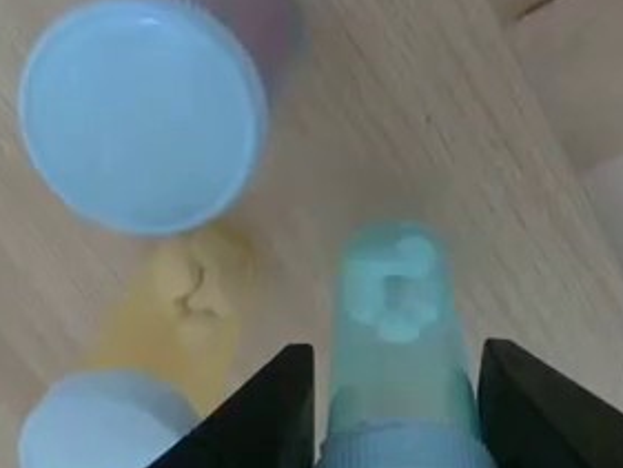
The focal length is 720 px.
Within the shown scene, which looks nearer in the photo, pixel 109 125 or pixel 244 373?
pixel 109 125

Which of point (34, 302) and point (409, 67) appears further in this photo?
point (34, 302)

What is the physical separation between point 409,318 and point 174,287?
51mm

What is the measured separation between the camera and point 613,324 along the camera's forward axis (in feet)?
0.500

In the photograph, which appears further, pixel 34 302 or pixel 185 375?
pixel 34 302

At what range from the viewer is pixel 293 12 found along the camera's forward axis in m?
0.128

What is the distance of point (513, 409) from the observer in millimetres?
87

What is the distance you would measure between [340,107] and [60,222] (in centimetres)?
6.4

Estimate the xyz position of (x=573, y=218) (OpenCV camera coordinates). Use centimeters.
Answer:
(5.2, -0.3, 14.2)

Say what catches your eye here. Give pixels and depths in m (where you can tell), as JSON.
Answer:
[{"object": "yellow bottle", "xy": [151, 364]}, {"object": "teal bottle", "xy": [395, 413], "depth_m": 0.090}, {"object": "pink-tinted bottle", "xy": [160, 105], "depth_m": 0.076}]

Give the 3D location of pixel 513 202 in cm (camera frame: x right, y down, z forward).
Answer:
(4.0, -0.6, 14.2)

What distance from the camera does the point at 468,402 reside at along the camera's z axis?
99 millimetres

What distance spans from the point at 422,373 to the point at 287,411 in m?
0.025

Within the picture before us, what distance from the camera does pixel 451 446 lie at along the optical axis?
0.276 ft

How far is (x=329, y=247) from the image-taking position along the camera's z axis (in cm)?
14.9

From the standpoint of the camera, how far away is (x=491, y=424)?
9.4cm

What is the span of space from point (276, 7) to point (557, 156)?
0.059 m

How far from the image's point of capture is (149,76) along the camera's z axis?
0.074 metres
